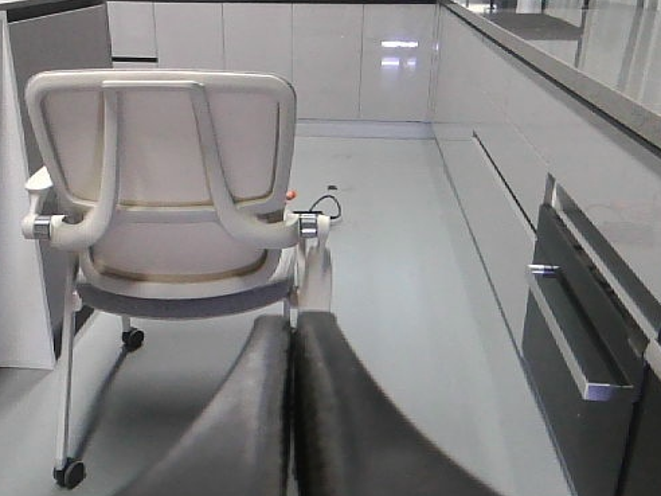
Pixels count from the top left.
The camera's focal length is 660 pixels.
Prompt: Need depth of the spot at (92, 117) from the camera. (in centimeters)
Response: about 101cm

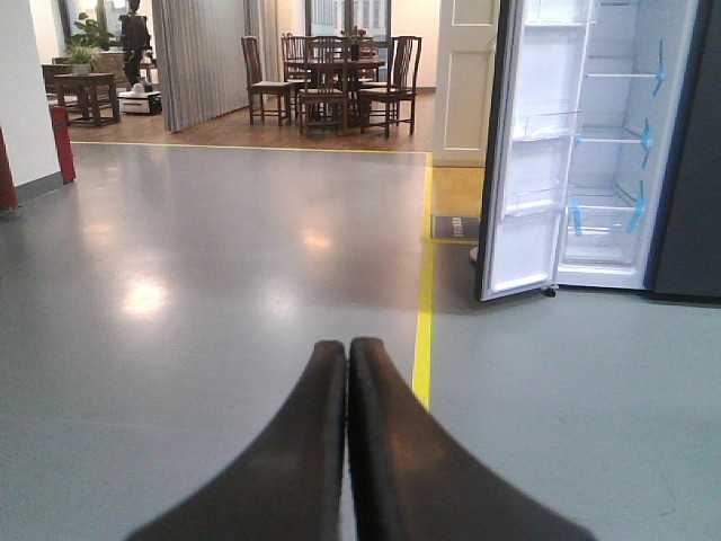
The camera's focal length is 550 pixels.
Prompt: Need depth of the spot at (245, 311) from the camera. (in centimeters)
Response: about 213cm

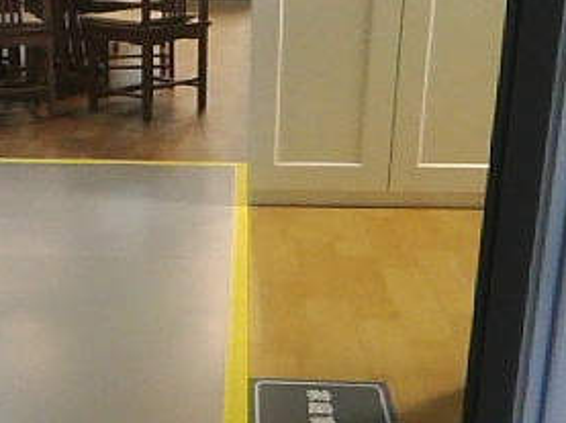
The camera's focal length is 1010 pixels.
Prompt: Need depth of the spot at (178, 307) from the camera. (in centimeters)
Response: about 262cm

